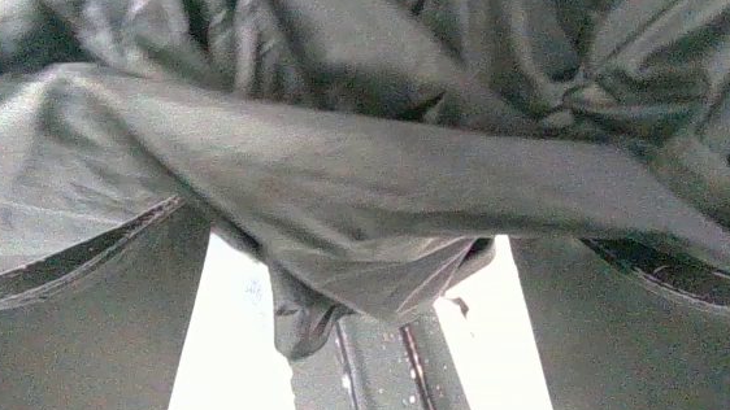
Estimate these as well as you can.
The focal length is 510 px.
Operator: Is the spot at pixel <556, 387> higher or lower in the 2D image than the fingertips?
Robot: Lower
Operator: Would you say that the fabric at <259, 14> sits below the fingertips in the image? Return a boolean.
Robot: False
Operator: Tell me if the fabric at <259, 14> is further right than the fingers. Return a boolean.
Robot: False
